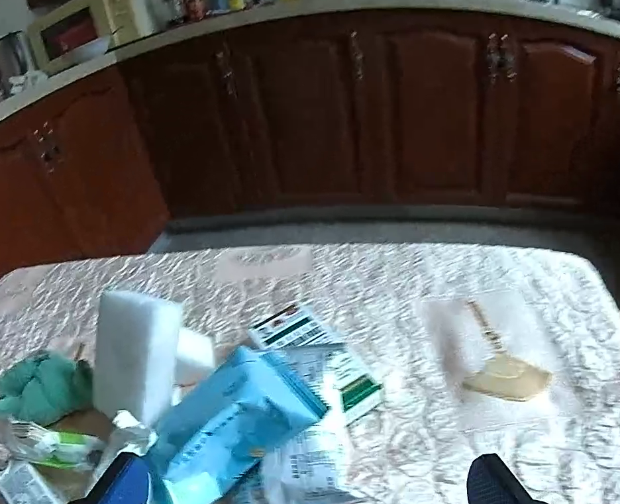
Estimate how far from the lens the blue packet located at column 231, row 418 is.
Close to 7.9 inches.

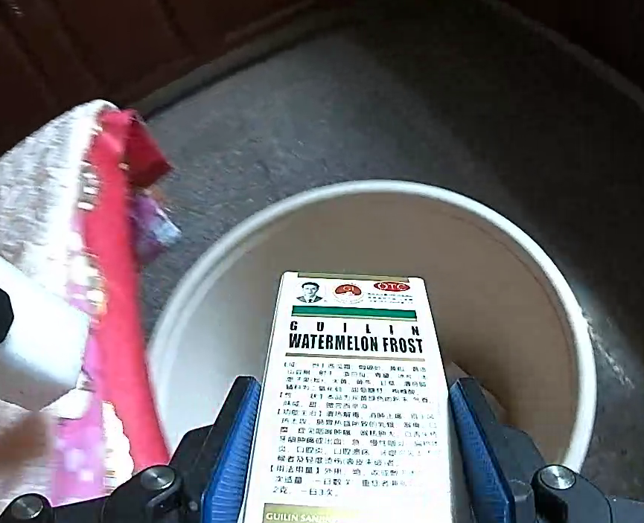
Estimate how far from the lens the bucket located at column 558, row 310 is.
Close to 9.8 inches.

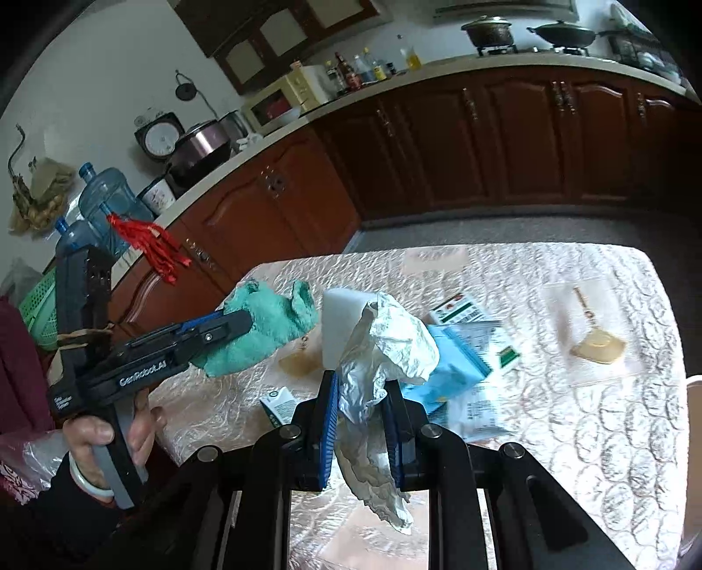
Estimate how far from the lens the brown spill located at column 299, row 364 is.
Close to 14.0 inches.

